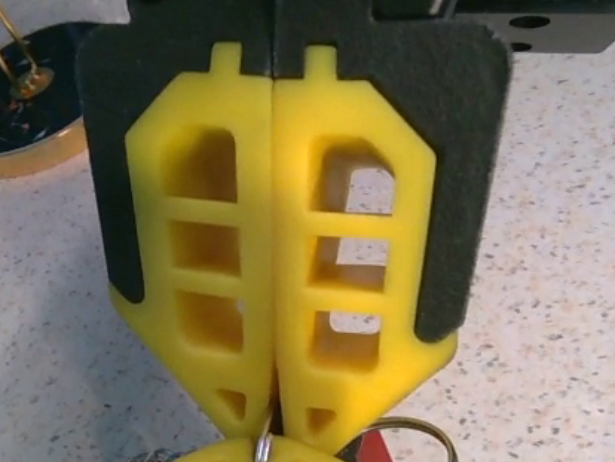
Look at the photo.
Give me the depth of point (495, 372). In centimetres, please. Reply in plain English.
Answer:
In this image, the depth of point (495, 372) is roughly 24.7 cm.
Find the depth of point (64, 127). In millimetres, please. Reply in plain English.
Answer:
From where the picture was taken, point (64, 127) is about 377 mm away.
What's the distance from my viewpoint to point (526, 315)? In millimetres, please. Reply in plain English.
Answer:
The depth of point (526, 315) is 261 mm.
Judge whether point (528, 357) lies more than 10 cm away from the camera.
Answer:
Yes.
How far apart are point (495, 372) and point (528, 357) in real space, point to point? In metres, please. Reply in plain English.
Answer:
Point (528, 357) lies at a distance from point (495, 372) of about 0.015 m.
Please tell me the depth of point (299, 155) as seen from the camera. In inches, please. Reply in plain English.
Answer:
Point (299, 155) is at a depth of 2.9 in.
